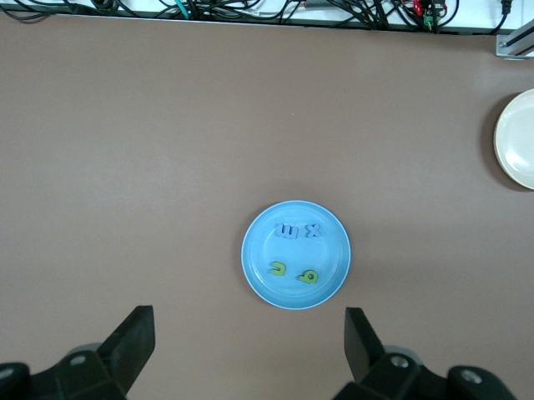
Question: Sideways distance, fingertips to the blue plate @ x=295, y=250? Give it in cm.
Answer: That's 5.8cm right.

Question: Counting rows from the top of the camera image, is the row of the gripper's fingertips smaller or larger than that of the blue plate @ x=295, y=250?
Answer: The row number is larger for the gripper's fingertips.

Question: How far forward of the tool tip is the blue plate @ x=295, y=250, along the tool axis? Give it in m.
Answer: The blue plate @ x=295, y=250 is 0.439m ahead.

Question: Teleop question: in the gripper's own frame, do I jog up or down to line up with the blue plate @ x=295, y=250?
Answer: You'd move down.

